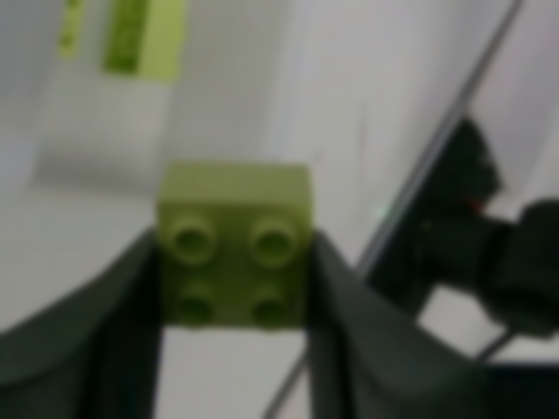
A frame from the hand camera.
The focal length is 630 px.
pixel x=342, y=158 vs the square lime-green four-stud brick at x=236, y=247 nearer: the square lime-green four-stud brick at x=236, y=247
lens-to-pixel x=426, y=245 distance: 48.1 cm
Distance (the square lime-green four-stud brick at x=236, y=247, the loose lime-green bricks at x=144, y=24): 17.7 cm
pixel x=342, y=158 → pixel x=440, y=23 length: 14.1 cm
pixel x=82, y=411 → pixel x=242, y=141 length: 21.0 cm
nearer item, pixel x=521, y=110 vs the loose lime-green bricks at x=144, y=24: the loose lime-green bricks at x=144, y=24
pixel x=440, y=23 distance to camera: 47.2 cm
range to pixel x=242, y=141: 27.9 cm
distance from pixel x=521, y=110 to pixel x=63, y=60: 43.1 cm
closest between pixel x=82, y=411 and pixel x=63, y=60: pixel x=82, y=411
